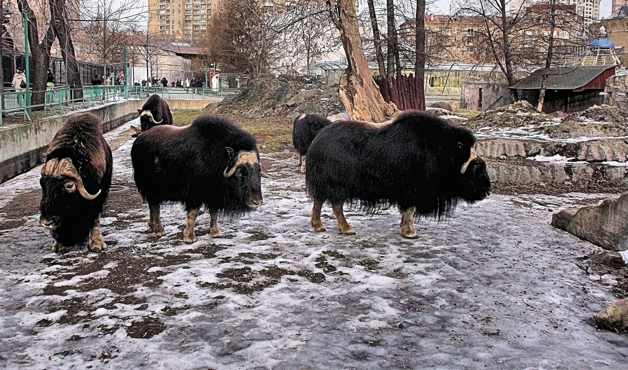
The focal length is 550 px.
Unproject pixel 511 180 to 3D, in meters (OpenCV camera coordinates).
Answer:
(3.72, -0.08, 10.35)

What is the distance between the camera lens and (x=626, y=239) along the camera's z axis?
597 centimetres

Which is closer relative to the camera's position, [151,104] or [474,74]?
[151,104]

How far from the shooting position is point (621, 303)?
14.3 ft

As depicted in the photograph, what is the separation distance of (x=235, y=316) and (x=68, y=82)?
30.4 m

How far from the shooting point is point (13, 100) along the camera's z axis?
1525 centimetres

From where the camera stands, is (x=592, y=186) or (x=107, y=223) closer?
(x=107, y=223)

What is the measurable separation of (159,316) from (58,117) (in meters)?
12.4

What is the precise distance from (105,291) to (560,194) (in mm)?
7702

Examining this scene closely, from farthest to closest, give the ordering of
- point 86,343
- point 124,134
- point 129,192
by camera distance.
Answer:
point 124,134 → point 129,192 → point 86,343

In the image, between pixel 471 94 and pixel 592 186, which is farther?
pixel 471 94

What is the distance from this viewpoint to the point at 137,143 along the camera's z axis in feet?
22.7

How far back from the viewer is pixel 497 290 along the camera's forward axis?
5155 mm

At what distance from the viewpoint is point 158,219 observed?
22.4 ft

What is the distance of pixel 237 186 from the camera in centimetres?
633

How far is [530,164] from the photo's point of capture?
34.4ft

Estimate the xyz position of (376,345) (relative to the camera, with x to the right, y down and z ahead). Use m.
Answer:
(0.46, 1.19, 4.04)

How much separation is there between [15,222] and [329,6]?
916cm

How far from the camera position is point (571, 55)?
81.3 feet

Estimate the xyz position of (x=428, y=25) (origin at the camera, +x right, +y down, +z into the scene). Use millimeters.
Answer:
(6860, -9563, 32838)

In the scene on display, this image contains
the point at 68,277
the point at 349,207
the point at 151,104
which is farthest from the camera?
the point at 151,104

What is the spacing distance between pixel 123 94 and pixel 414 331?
103ft

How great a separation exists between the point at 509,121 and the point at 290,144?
591cm
